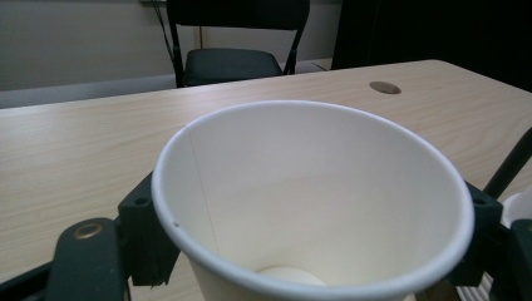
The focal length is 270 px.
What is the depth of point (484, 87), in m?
0.470
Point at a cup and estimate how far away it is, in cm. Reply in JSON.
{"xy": [314, 201], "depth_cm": 10.4}
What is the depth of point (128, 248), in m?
0.064
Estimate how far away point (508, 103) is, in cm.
42.1
